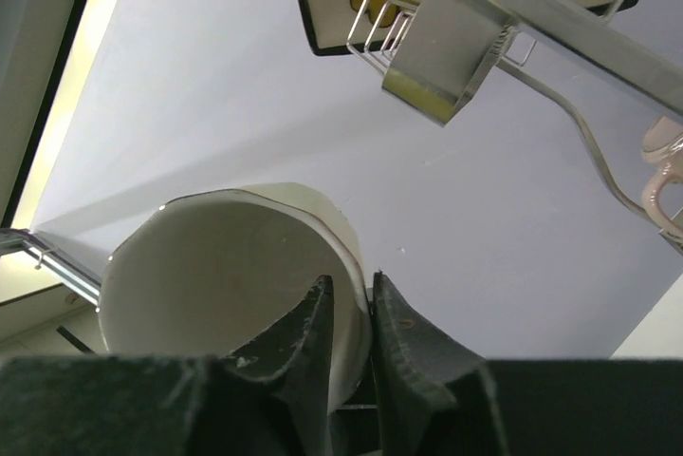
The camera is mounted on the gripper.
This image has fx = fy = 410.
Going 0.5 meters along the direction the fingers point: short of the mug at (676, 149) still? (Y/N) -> N.
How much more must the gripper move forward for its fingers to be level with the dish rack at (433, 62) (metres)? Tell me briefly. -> 0.062 meters or so.
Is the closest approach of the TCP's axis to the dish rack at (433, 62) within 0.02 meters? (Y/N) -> N.
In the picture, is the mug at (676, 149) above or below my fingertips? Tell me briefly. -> The mug at (676, 149) appears above the fingertips in the picture.
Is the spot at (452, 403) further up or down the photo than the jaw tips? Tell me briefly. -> The spot at (452, 403) is further down in the photo.
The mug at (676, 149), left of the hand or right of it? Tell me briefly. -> Right for the mug at (676, 149).
